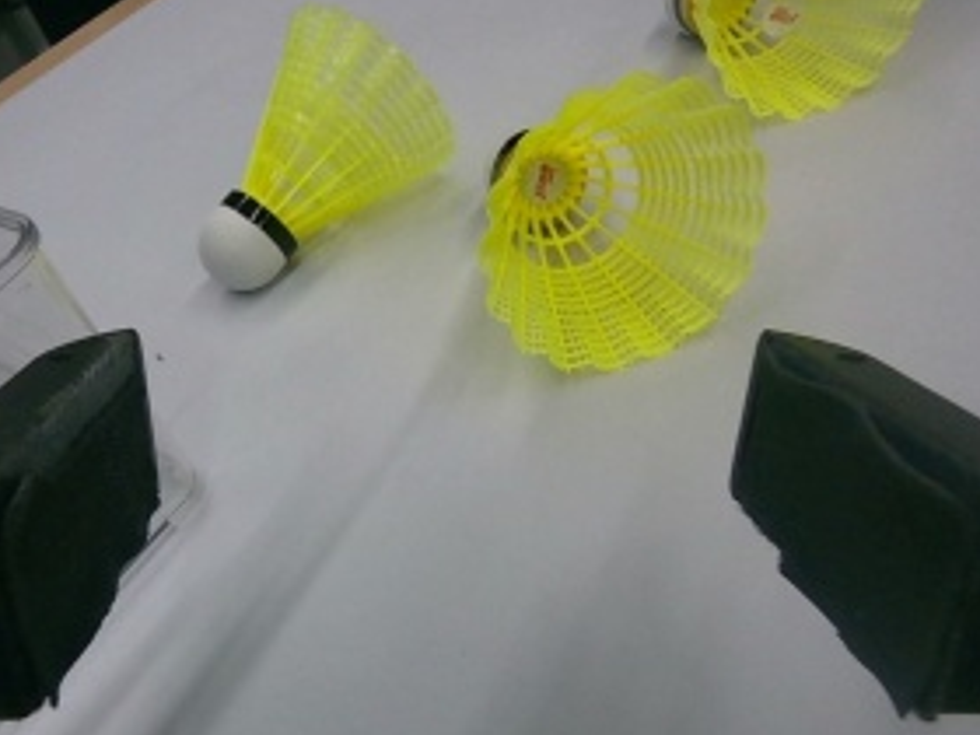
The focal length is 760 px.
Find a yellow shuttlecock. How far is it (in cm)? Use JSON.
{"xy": [628, 183], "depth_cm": 19.4}
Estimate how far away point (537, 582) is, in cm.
15.3
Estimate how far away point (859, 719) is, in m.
0.12
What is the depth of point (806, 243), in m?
0.20
